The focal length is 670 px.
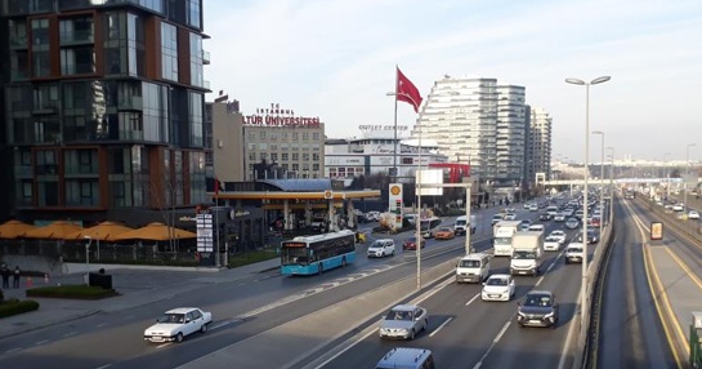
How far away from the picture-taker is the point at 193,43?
70.9 metres

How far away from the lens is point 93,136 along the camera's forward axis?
62817mm

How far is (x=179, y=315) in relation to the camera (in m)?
28.9

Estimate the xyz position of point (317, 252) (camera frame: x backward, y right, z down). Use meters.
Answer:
(-50.96, -2.54, 5.13)

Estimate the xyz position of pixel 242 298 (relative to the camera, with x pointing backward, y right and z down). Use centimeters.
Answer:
(-4004, -647, 682)

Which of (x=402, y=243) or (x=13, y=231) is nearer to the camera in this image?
(x=13, y=231)

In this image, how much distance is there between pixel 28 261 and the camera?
52547 millimetres

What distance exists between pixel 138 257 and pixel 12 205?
19.8 meters

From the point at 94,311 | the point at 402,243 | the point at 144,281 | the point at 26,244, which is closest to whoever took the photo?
the point at 94,311

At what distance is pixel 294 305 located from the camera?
36.8m

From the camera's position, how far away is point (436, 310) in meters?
34.2

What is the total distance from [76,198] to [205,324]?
39.7m

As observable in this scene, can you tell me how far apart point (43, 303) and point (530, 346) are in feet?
91.7

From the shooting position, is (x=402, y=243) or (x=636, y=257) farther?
(x=402, y=243)

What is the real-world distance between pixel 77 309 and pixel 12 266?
755 inches

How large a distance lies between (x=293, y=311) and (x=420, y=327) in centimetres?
846

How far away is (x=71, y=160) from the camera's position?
211 ft

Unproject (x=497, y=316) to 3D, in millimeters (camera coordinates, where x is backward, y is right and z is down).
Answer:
(-32250, 7006, 6308)

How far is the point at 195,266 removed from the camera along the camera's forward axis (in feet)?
177

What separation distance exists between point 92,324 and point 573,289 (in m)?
27.4

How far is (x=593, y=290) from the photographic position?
37413 millimetres

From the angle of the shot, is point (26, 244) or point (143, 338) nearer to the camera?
point (143, 338)

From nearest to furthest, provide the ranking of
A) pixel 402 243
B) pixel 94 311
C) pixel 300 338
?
1. pixel 300 338
2. pixel 94 311
3. pixel 402 243
